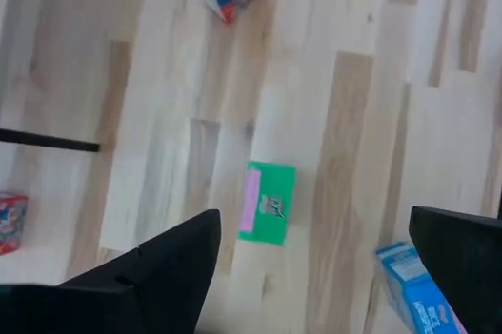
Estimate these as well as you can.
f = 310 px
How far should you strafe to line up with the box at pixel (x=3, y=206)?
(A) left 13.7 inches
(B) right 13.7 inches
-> A
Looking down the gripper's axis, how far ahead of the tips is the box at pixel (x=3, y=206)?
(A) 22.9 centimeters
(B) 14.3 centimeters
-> A
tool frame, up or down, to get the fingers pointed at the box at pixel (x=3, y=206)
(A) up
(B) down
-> B
